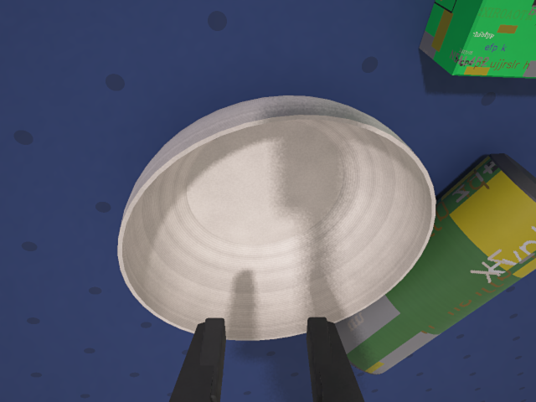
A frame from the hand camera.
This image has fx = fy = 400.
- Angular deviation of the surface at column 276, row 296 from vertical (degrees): 26
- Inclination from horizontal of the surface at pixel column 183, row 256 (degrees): 48
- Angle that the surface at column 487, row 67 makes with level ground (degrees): 0
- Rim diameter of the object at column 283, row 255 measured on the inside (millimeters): 123
